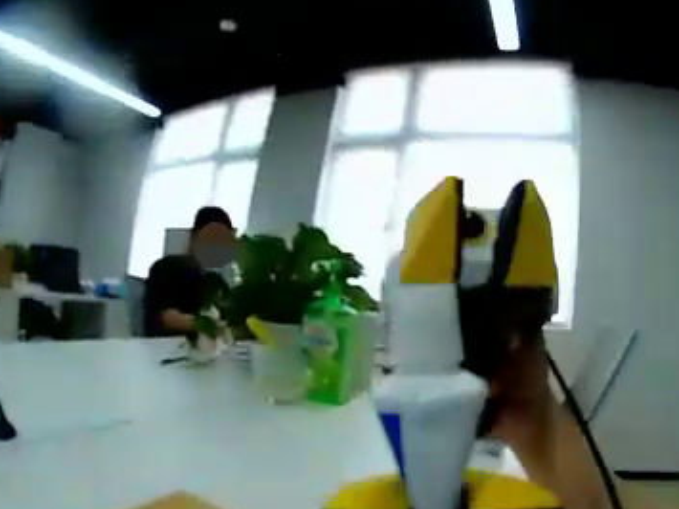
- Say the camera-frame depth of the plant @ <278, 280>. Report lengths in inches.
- I'd say 35.9 inches.
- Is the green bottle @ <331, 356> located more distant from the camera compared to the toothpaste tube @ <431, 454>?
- Yep
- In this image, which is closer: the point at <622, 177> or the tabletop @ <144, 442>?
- Pretty sure it's the tabletop @ <144, 442>.
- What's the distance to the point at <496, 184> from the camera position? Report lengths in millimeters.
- Depth: 2326 millimeters.
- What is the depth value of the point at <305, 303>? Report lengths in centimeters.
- That's 87.8 centimeters.
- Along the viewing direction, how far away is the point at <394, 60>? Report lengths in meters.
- It's 2.794 meters away.
